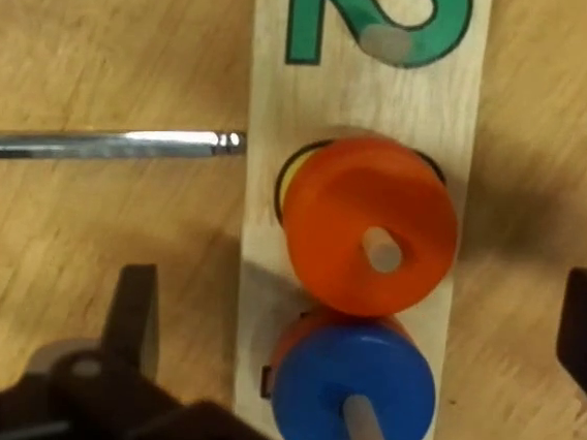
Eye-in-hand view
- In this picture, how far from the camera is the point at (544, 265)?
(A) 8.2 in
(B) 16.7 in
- (A) 8.2 in
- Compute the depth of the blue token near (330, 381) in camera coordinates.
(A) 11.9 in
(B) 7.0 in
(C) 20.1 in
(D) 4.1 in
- (B) 7.0 in
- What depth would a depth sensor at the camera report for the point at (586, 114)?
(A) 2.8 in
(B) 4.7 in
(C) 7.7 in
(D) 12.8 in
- (C) 7.7 in
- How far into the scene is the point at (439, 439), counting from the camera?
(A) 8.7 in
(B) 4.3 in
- (A) 8.7 in
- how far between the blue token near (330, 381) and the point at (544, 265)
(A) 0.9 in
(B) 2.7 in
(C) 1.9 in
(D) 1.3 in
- (B) 2.7 in
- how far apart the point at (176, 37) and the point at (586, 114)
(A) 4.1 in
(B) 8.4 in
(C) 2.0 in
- (A) 4.1 in
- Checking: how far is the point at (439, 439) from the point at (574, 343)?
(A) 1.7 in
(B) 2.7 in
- (B) 2.7 in
